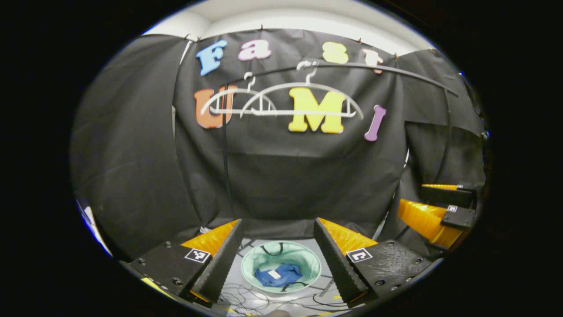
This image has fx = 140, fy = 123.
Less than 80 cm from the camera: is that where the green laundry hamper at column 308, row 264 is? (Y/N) Y
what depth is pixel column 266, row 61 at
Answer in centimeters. 62.8 cm
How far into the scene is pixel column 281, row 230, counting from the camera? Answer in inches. 37.2 in
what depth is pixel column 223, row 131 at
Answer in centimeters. 59.0 cm
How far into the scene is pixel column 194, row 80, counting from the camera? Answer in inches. 25.1 in
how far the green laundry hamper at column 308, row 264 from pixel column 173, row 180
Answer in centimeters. 94.6 cm
